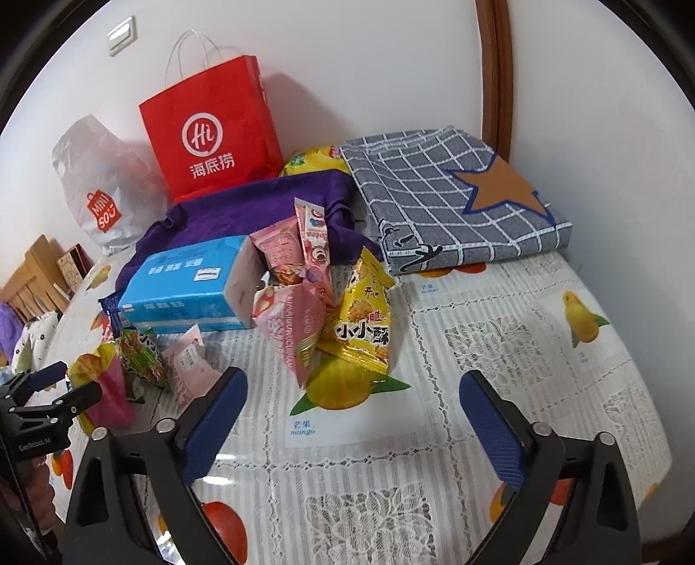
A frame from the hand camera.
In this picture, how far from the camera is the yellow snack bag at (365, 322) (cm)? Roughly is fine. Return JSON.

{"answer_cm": 20}

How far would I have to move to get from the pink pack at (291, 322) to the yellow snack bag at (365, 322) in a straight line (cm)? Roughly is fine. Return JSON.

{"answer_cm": 5}

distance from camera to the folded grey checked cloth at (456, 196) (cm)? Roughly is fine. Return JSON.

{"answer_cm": 34}

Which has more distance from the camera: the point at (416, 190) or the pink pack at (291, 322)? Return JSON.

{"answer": "point at (416, 190)"}

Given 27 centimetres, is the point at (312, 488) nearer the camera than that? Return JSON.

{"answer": true}

